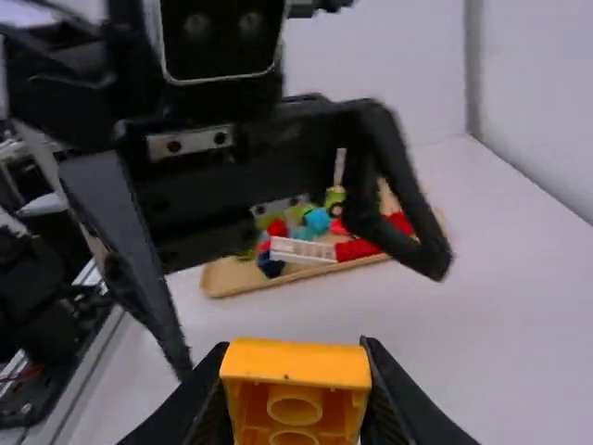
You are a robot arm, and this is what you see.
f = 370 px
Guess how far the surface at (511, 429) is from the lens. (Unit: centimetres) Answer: 30.1 cm.
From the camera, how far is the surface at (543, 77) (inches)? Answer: 21.9 in.
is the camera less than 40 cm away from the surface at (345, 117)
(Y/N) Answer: Y.
